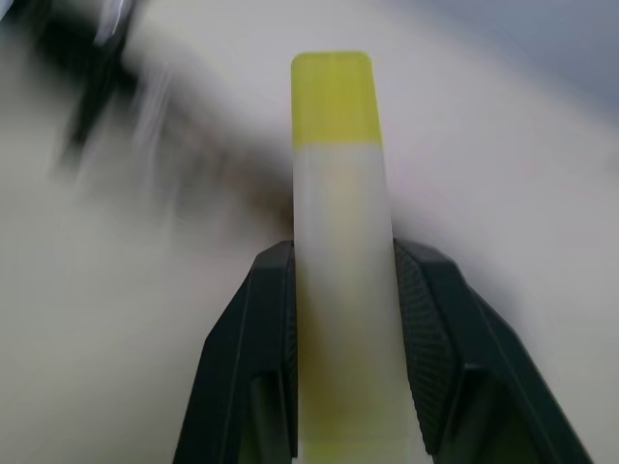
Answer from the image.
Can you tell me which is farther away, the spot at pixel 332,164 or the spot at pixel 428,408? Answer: the spot at pixel 332,164
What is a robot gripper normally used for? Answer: Grasping and holding objects
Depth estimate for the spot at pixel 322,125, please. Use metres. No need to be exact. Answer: approx. 0.10 m
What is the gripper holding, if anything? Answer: A long whitish object with a yellow-green end
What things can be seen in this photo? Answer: Dark gripper jaws, a pale stick-like object with a yellow-green end, blurry dark items, a pale surface
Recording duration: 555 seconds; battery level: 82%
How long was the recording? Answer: The recording lasted 555 seconds.
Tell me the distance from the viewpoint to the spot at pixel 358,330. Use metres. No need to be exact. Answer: approx. 0.08 m
